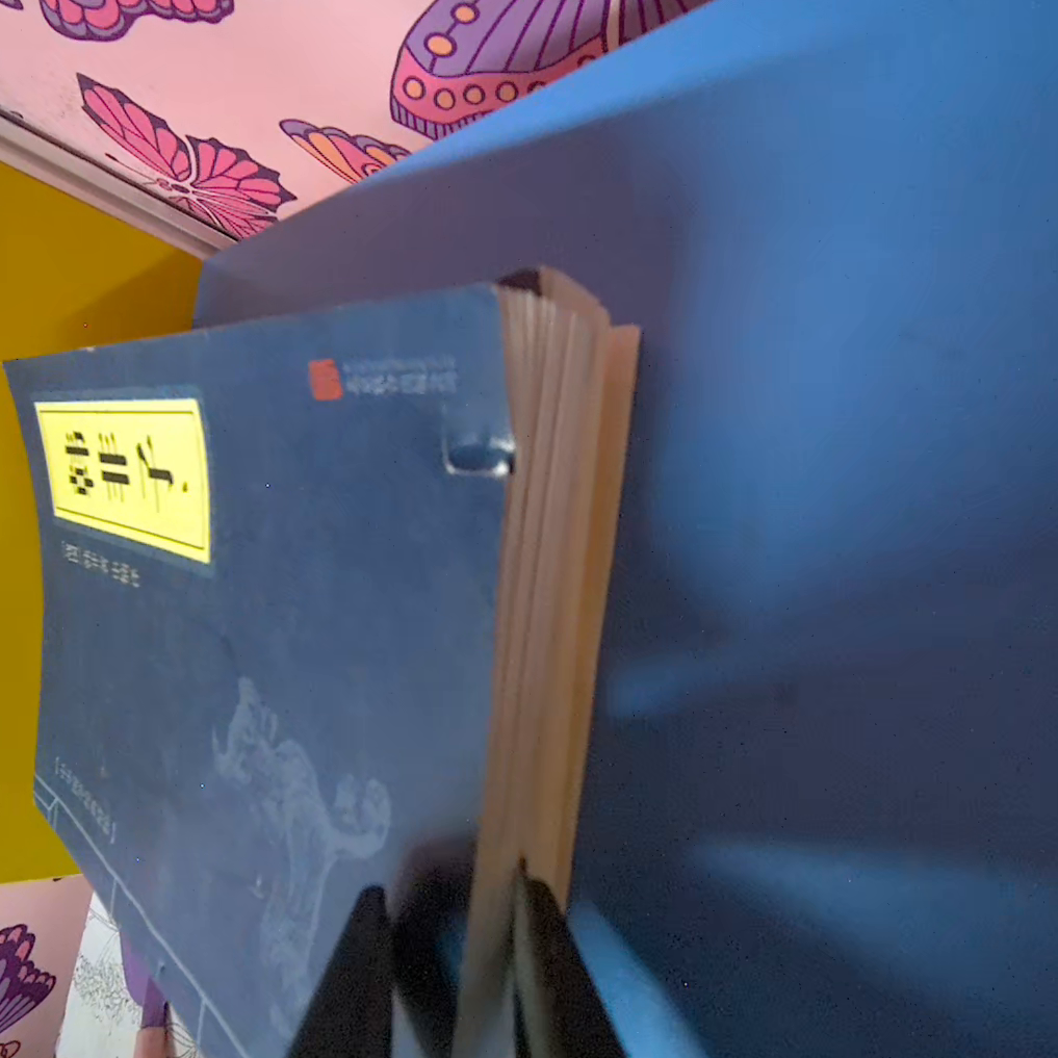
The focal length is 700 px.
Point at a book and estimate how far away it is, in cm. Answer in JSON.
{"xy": [331, 491], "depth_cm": 10.9}
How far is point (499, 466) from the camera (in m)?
0.09
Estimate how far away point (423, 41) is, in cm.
31.1
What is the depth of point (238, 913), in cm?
13.1
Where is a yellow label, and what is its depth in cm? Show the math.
Pixel: (129, 460)
Endpoints: (121, 400), (125, 538)
Size in pixels = sqrt((125 - 121)^2 + (538 - 400)^2) = 138 px
True size ≈ 3.1 cm
Depth = focal length * true size / size in pixels = 700 * 3.1 / 138 = 15.7 cm
